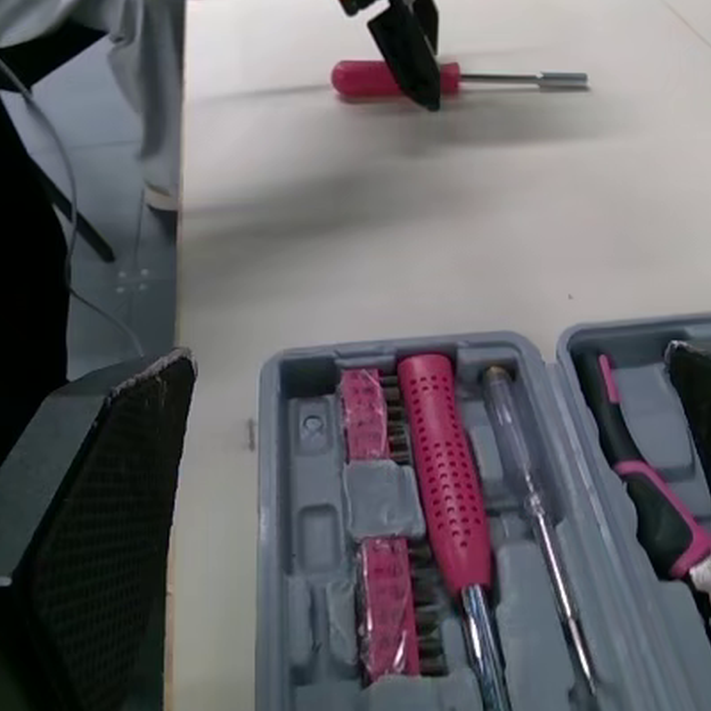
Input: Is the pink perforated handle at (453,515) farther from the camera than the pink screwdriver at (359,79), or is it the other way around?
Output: the pink screwdriver
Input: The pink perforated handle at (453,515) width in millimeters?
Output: 22mm
